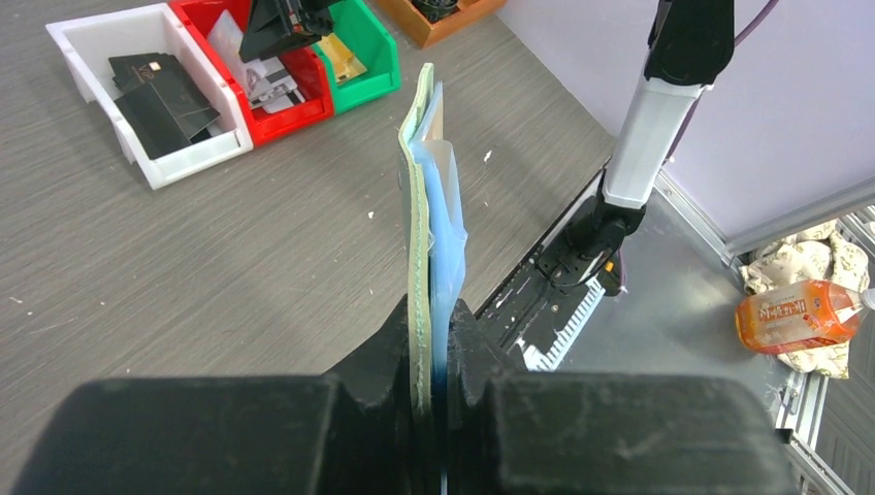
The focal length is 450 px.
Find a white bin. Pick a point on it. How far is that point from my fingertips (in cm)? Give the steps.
Where the fingertips would meet: at (429, 304), depth: about 14.9 cm
White bin: at (143, 30), depth: about 50.4 cm
Ahead = object depth - fingertip depth = 50.4 - 14.9 = 35.5 cm
Right of the fingertips: about -33.3 cm
Down from the fingertips: about -26.9 cm
Total distance = sqrt(ahead^2 + right^2 + down^2) = sqrt(35.5^2 + (-33.3)^2 + (-26.9)^2) = 55.6 cm
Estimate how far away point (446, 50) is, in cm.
77.5
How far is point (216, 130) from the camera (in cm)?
53.7
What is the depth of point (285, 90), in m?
0.592
